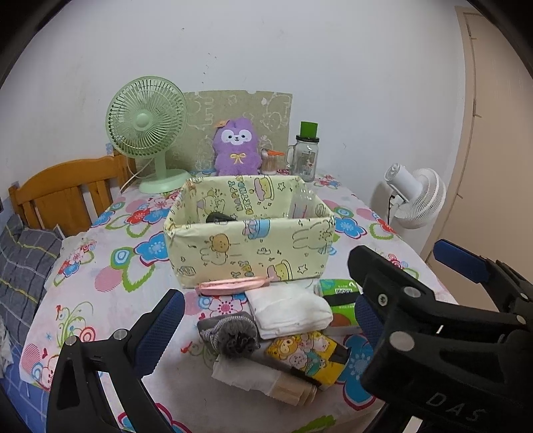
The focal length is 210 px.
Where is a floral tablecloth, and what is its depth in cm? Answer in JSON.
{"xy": [99, 266], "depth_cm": 25.6}
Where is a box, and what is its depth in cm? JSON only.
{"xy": [250, 246], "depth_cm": 22.0}
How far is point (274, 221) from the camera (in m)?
0.212
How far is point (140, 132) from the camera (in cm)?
36.9
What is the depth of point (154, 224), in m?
0.372
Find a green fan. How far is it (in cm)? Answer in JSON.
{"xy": [146, 123], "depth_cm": 36.1}
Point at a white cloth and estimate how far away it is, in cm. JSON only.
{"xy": [289, 309], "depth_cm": 18.3}
